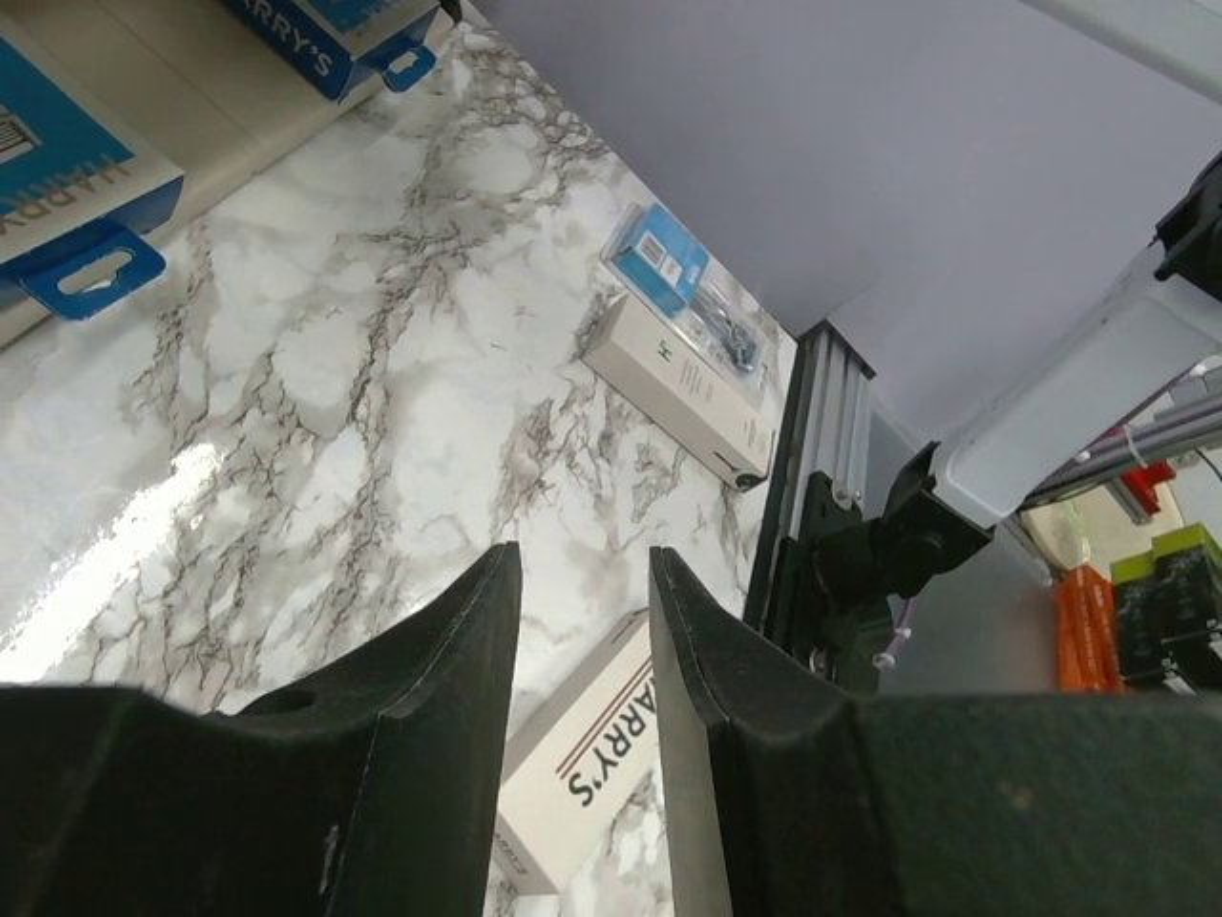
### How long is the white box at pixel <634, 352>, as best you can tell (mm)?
172 mm.

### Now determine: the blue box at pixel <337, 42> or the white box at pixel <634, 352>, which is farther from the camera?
The white box.

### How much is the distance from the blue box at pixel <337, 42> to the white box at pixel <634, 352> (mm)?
257 mm.

